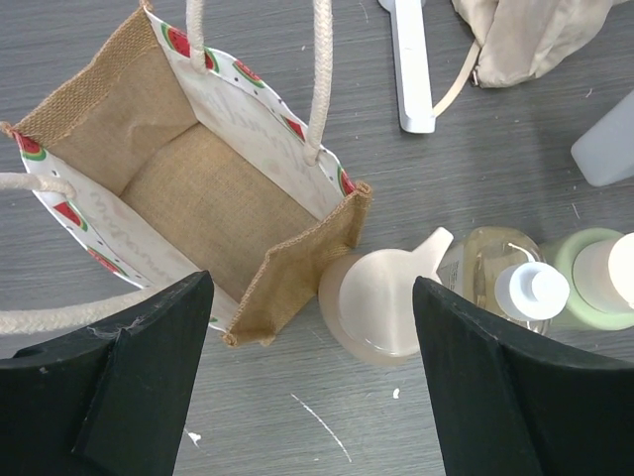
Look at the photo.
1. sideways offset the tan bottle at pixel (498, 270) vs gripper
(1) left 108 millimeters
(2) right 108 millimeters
2
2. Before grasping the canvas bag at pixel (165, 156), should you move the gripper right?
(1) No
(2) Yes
1
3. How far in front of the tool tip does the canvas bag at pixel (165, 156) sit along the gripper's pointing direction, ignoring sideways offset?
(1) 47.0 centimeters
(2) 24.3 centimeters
2
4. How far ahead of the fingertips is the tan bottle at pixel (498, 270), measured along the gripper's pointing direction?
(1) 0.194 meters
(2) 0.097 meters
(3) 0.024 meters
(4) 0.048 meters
4
